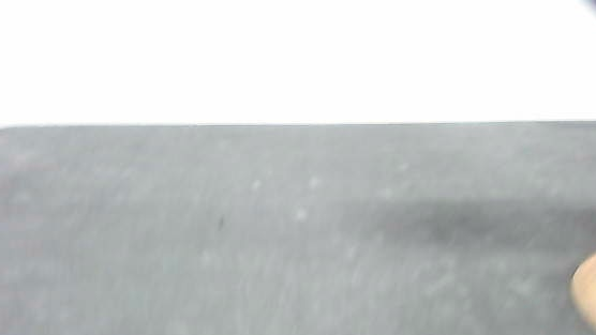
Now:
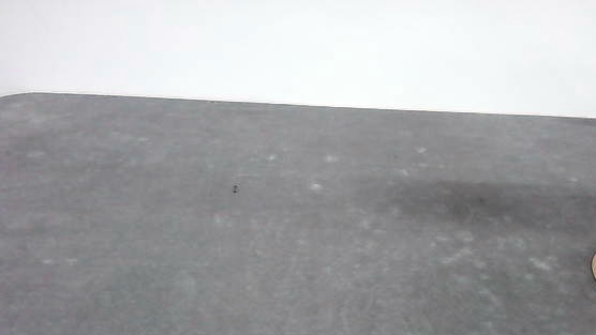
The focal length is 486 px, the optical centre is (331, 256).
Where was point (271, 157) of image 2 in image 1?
[256, 185]
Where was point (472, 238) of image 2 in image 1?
[455, 262]
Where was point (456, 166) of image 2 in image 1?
[438, 183]
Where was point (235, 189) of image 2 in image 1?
[221, 223]
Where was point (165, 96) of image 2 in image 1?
[148, 123]
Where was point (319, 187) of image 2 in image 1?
[305, 215]
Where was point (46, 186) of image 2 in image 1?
[35, 232]
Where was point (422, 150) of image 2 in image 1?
[404, 167]
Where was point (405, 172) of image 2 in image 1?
[388, 193]
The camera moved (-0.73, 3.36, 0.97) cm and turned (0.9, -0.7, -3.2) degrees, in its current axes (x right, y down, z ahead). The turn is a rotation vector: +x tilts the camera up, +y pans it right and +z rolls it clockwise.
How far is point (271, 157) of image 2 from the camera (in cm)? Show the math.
In image 1: (256, 185)
Lens distortion: small
Without the rotation = (256, 185) rotated by (-0.9, 0.7, 3.2) degrees = (266, 189)
Parallax in y = 189 - 157 = 32 px
Pixels from centre = 189 - 256 = -67 px
Depth = (focal length * move down - pixels from centre * move ahead) / parallax = (486 * 3.36 - (-67) * 0.97) / 32 = (1632.96 - (-64.99)) / 32 = 1697.95 / 32 = 53.1 cm
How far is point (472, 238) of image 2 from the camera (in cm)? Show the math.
In image 1: (455, 262)
Lens distortion: small
Without the rotation = (455, 262) rotated by (-0.9, 0.7, 3.2) degrees = (461, 277)
Parallax in y = 277 - 238 = 39 px
Pixels from centre = 277 - 256 = 21 px
Depth = (focal length * move down - pixels from centre * move ahead) / parallax = (486 * 3.36 - 21 * 0.97) / 39 = (1632.96 - 20.37) / 39 = 1612.59 / 39 = 41.3 cm
